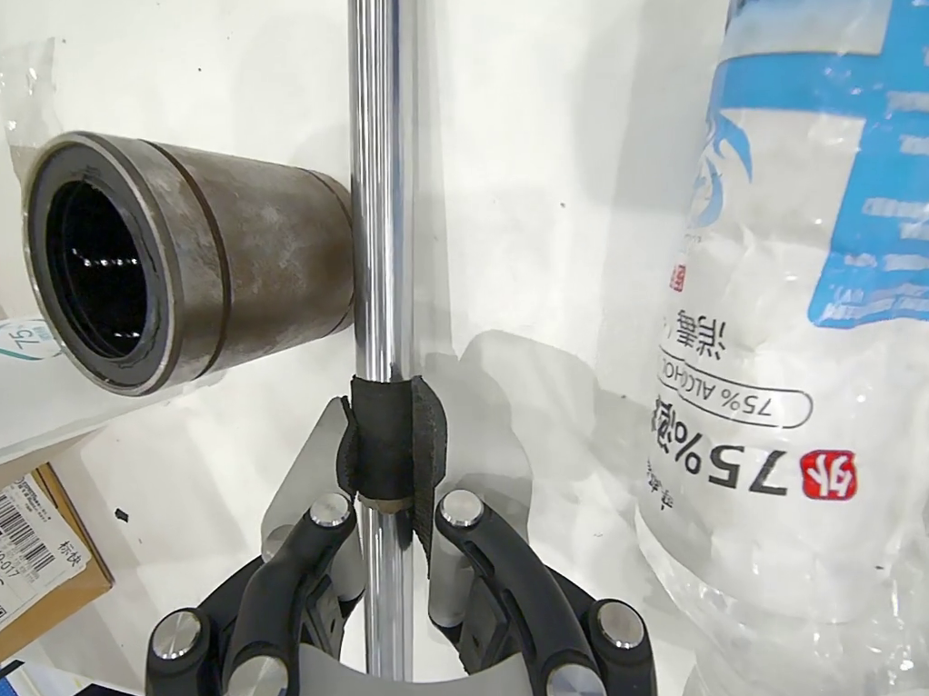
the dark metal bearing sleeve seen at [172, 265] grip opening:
4.9 cm.
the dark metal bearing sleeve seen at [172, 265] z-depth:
8.0 cm.
